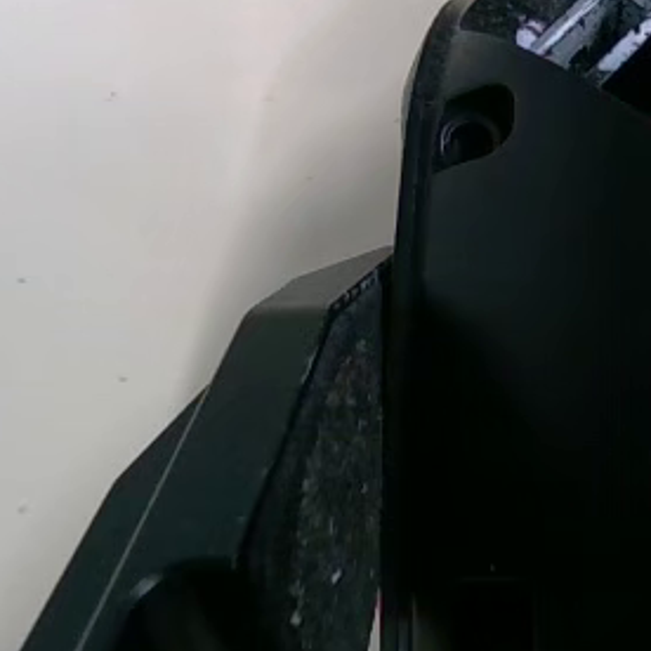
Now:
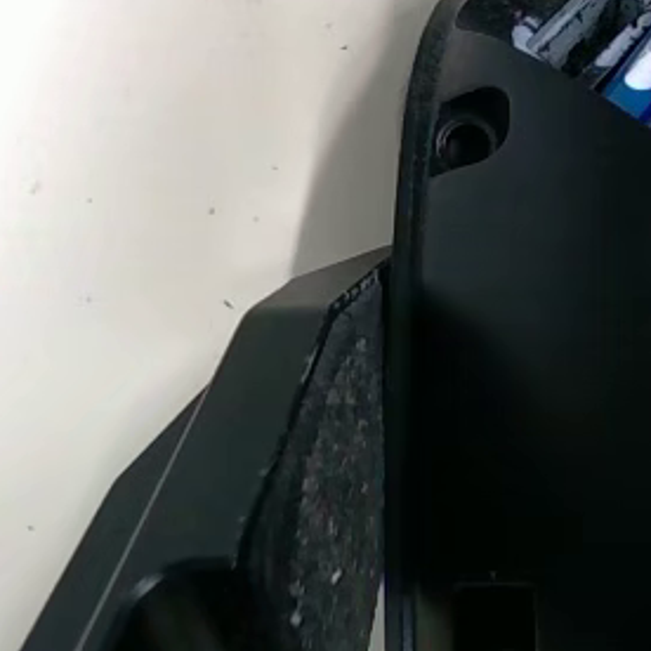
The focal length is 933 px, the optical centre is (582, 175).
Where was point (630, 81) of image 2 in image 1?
moved
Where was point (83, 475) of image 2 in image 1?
hidden
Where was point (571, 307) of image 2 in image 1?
moved
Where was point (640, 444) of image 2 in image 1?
moved
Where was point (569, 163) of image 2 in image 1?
moved
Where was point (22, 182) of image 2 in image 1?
[257, 88]
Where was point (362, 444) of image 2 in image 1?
on the gripper
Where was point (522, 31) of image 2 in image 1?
on the gripper
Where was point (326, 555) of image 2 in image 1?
on the gripper
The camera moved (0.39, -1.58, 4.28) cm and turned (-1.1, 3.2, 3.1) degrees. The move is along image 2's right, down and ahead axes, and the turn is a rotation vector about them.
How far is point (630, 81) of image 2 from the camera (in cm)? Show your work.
Same point in image 1: it moved, so can't triangulate
Depth by eye: about 8.9 cm
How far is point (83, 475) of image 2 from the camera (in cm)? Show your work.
Same point in image 1: hidden, so can't triangulate
Depth by eye: about 10.3 cm
